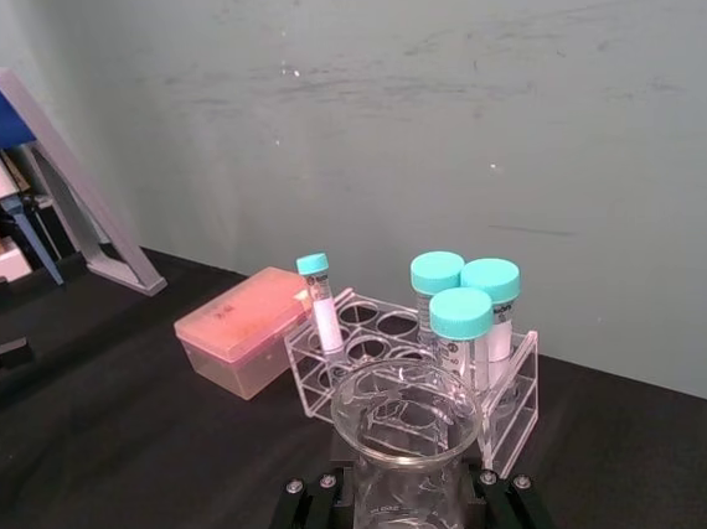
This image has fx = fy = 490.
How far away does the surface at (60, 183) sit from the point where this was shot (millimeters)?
631

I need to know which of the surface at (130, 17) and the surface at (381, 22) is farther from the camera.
surface at (130, 17)

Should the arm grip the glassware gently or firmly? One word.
Gently

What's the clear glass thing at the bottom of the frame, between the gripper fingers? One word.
Beaker

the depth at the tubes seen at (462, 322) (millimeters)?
252

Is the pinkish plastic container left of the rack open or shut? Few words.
Shut, lid on

